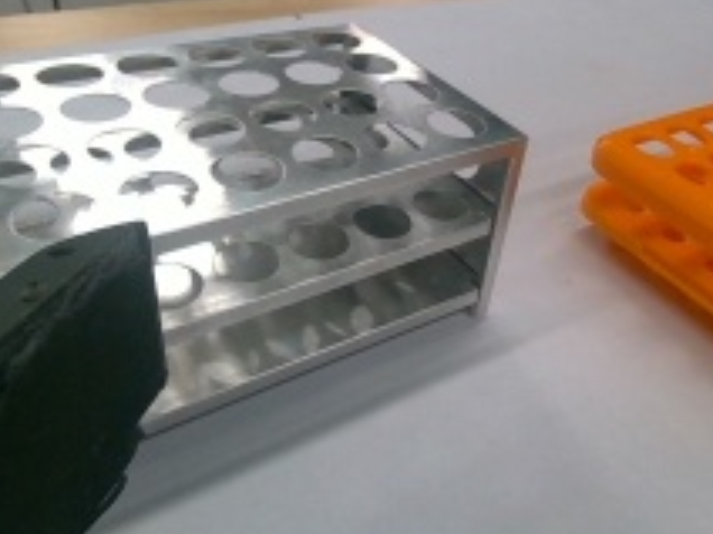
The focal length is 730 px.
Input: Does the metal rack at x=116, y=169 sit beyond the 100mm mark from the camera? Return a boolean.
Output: true
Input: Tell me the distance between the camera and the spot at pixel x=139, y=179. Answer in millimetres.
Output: 187mm
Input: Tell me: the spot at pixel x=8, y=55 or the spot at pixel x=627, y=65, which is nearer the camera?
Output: the spot at pixel x=8, y=55
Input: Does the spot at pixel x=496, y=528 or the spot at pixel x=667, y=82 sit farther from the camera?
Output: the spot at pixel x=667, y=82
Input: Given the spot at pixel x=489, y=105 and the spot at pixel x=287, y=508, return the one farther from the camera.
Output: the spot at pixel x=489, y=105
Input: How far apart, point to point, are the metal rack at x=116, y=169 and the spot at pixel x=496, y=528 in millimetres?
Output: 137mm
